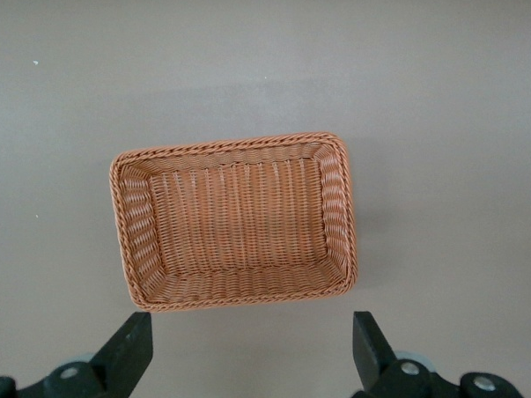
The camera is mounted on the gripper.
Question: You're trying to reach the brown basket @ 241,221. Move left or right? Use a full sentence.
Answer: Relative to my fingers, the brown basket @ 241,221 is on my left.

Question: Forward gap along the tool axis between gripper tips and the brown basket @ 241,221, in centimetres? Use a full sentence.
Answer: The fingertips would draw level with the brown basket @ 241,221 after a forward move of 38.8 centimetres.

